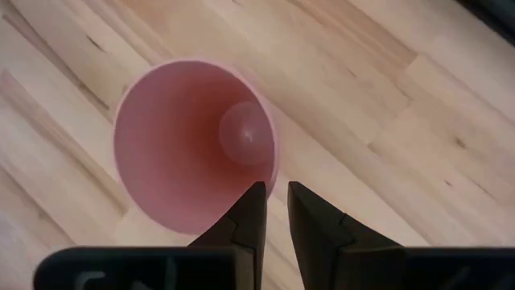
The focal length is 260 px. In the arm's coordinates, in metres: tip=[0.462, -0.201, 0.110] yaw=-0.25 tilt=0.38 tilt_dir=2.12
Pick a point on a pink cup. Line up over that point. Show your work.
Pink cup: pixel (195, 139)
Where the gripper would land: (305, 157)
Gap right in the picture ≈ -0.070 m
Gap up in the picture ≈ 0.016 m
Picture right, in the arm's axes = (cos(yaw), sin(yaw)) = (cos(-0.25), sin(-0.25)) = (0.969, -0.247)
Picture up, in the arm's axes = (-sin(yaw), cos(yaw)) = (0.247, 0.969)
Move = gap right * picture right + gap up * picture up = -0.070 * (0.969, -0.247) + 0.016 * (0.247, 0.969) = (-0.064, 0.033) m
New position = tip + move = (0.462, -0.201) + (-0.064, 0.033) = (0.398, -0.168) m
Length of the move = sqrt((-0.064)^2 + 0.033^2) = 0.072 m
Lined up before the move (within 0.02 m)? 0.072 >= 0.02, so no
